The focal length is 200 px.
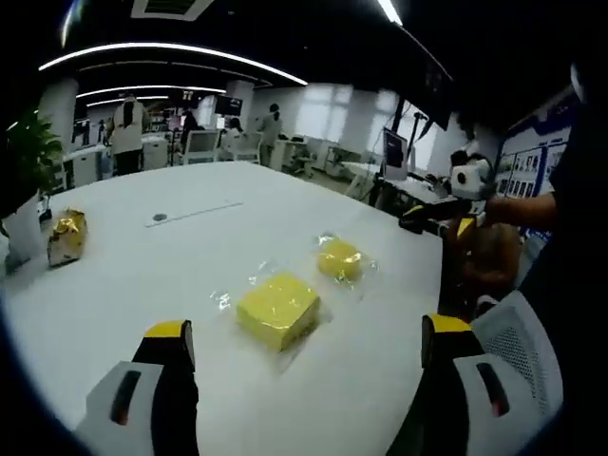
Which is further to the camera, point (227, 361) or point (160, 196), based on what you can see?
point (160, 196)

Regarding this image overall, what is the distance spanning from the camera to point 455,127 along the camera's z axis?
10.246ft

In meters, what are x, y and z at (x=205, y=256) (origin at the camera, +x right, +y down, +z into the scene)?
(-0.185, 0.051, 0.329)

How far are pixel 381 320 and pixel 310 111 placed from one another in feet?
18.508

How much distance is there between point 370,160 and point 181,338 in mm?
4771

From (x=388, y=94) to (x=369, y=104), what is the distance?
1.815 feet

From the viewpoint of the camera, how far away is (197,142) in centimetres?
215.9

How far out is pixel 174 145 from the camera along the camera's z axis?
2722 millimetres

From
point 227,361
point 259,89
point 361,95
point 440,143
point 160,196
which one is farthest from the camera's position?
point 259,89

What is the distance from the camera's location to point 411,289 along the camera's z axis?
14.00 inches

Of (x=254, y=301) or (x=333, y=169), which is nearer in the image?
(x=254, y=301)

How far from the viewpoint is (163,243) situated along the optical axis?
0.326 m

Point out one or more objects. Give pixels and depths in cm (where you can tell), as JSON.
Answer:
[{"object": "round yellow block", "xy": [339, 259], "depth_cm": 33.9}, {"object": "gold foil packet", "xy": [66, 237]}, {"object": "white table", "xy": [142, 275], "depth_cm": 23.8}, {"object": "square yellow silicone block", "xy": [277, 308], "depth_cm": 21.8}]

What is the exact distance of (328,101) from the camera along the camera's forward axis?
453.4cm

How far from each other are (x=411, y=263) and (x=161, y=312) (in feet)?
1.707

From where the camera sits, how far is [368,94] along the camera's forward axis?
397.9 cm

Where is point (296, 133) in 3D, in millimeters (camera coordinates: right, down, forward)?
(-305, -2641, 5158)

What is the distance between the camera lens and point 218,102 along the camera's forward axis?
109.73 inches
